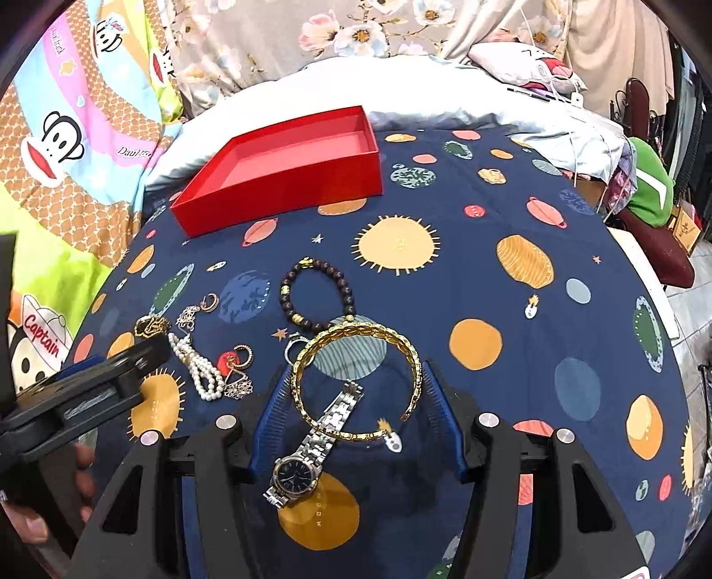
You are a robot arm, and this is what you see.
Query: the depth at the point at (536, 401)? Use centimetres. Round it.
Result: 13
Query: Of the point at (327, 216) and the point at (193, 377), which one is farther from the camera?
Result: point at (327, 216)
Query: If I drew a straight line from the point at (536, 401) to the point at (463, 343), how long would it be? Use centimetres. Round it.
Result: 6
